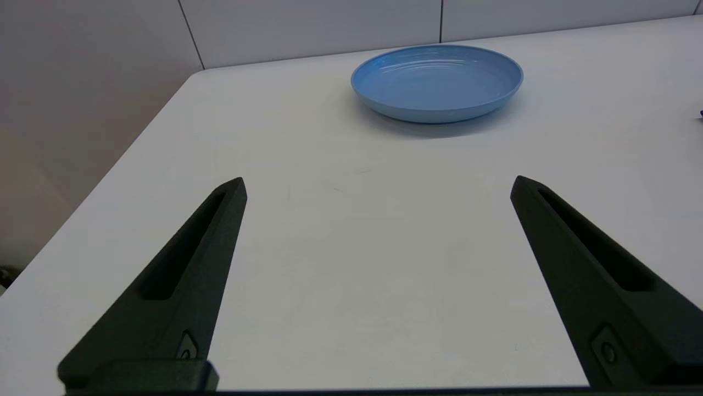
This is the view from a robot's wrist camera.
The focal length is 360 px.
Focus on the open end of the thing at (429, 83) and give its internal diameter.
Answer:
0.19 metres
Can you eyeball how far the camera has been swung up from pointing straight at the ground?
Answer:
50 degrees
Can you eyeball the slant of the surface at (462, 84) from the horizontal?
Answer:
1 degree
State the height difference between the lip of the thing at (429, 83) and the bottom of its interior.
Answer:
0.02 metres
